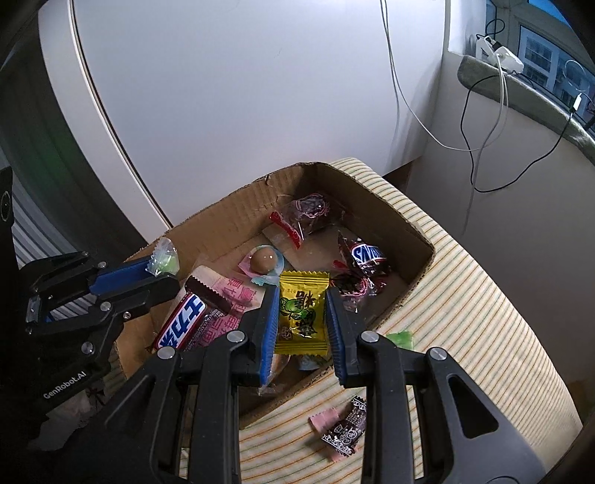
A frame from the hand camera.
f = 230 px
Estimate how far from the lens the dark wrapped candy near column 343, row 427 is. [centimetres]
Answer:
It's roughly 12.9 cm from the lens.
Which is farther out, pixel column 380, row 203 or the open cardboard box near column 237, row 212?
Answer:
Farther: the open cardboard box near column 237, row 212
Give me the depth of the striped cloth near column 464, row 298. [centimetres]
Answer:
18.9 cm, roughly.
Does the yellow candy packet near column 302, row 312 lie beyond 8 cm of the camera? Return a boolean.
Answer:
True
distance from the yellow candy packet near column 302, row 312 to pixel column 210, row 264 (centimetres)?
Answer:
About 15.9 cm apart.
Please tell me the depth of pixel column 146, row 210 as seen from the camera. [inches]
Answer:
I'd say 9.6 in.
